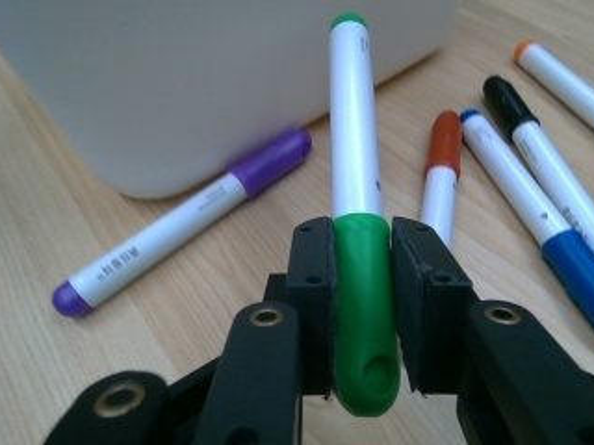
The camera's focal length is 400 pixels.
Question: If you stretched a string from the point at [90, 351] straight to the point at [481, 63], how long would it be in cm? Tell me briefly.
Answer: Straight line: 27.8 centimeters.

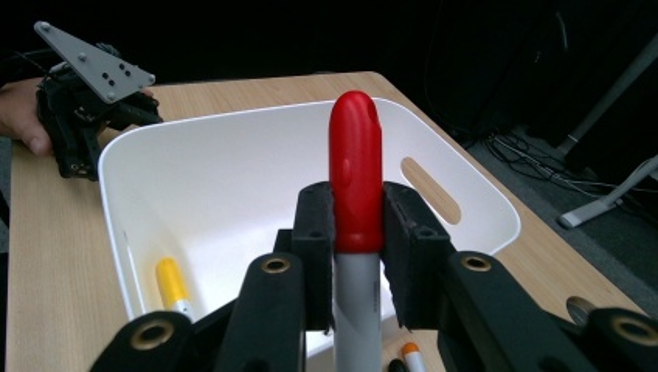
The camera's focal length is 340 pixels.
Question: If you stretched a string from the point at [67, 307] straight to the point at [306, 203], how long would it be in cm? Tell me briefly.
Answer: Straight line: 29.1 centimeters.

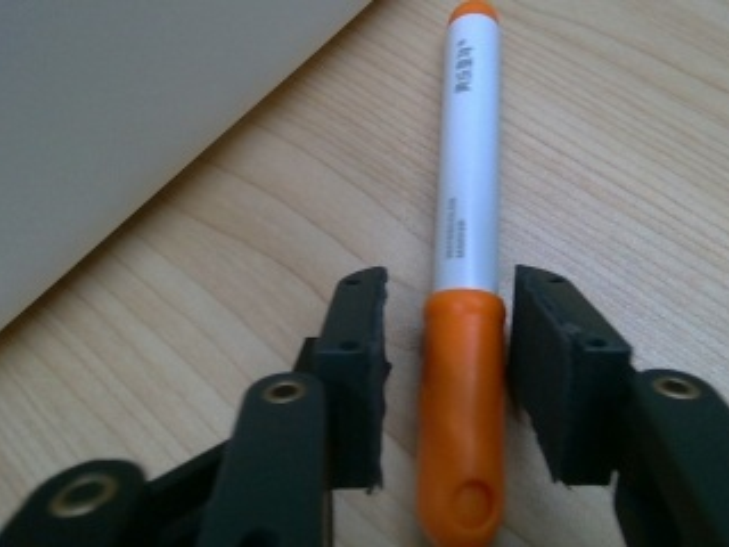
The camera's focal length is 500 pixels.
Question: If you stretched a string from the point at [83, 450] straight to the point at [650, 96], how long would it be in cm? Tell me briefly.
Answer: Straight line: 16.7 centimeters.

